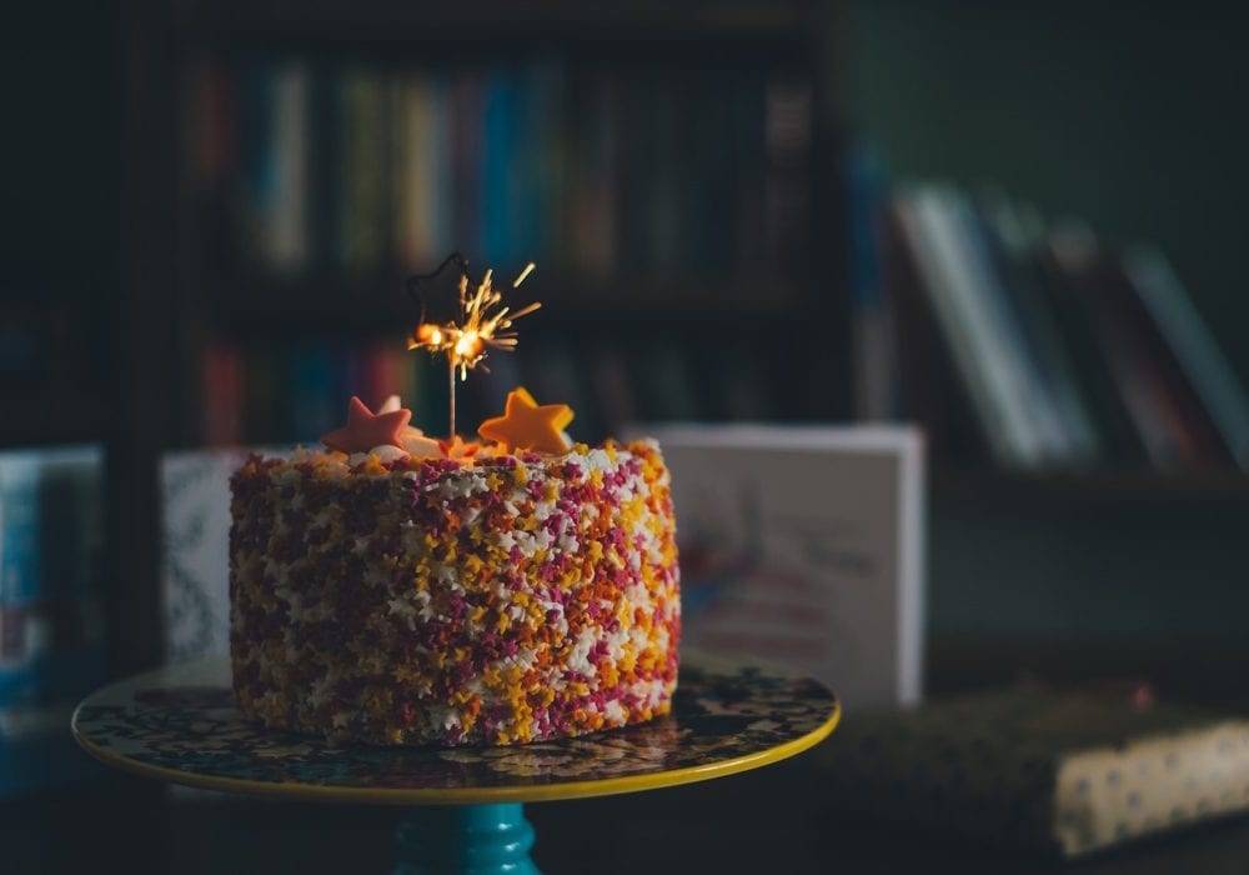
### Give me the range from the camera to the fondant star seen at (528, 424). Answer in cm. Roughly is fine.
93 centimeters

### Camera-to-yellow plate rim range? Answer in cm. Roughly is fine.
78 centimeters

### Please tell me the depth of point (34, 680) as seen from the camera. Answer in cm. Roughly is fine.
102 centimeters

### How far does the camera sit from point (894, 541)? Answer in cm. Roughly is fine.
125 centimeters

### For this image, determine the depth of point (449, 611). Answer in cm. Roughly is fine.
86 centimeters

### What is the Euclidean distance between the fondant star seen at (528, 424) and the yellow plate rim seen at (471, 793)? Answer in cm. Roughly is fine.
21 centimeters

